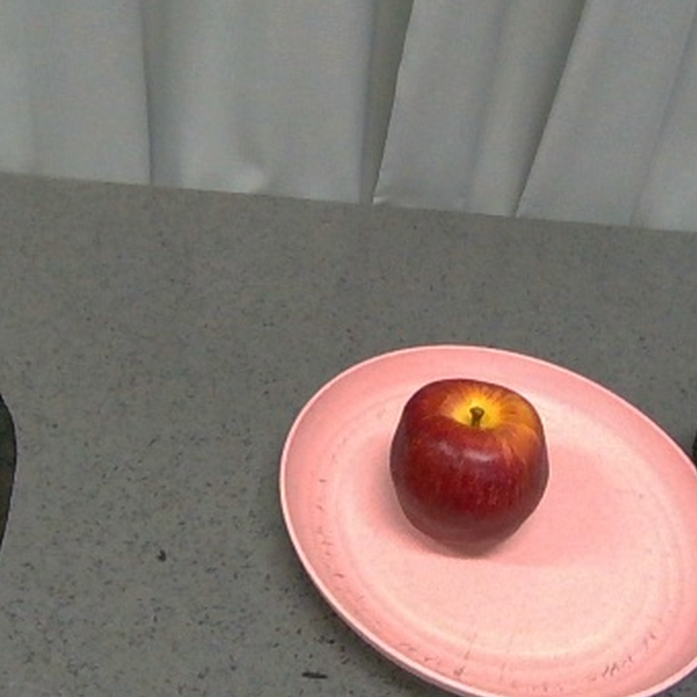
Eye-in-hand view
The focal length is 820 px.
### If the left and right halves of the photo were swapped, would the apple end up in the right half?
No

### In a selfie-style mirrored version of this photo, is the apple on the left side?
Yes

